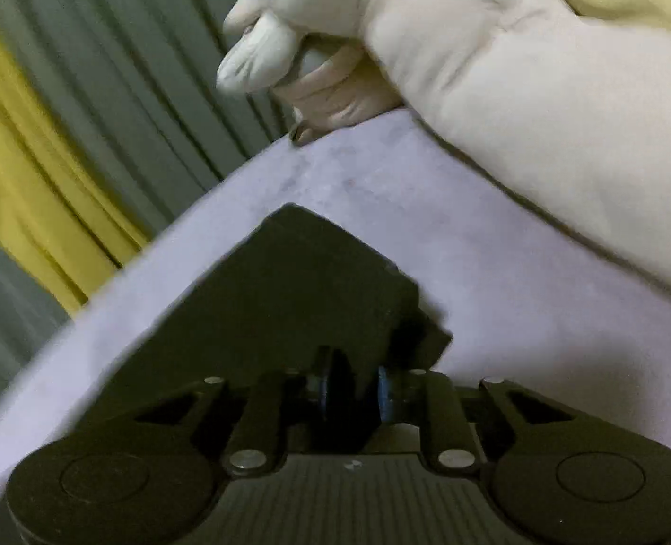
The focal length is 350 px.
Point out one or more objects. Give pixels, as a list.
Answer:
- pants [311, 283]

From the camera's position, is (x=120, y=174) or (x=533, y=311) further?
(x=120, y=174)

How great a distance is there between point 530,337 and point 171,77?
1.068m

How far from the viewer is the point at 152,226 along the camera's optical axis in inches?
36.51

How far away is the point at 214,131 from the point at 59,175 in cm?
48.4

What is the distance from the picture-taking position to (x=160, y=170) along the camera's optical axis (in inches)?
35.31

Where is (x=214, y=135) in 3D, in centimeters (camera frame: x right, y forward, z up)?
(-36.7, 96.1, 41.0)

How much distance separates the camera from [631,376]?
10.0 centimetres

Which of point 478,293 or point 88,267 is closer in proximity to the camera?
point 478,293

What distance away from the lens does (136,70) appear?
0.758 meters

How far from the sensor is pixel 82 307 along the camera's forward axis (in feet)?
2.620

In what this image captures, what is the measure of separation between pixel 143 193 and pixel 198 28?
1.722ft

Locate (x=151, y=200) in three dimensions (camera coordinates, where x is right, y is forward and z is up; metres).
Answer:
(-0.535, 0.906, 0.206)

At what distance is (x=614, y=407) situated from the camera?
97 millimetres

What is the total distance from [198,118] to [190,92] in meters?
0.086

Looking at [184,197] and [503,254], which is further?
[184,197]

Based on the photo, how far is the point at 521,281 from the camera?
15.9cm

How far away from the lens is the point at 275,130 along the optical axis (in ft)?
3.510
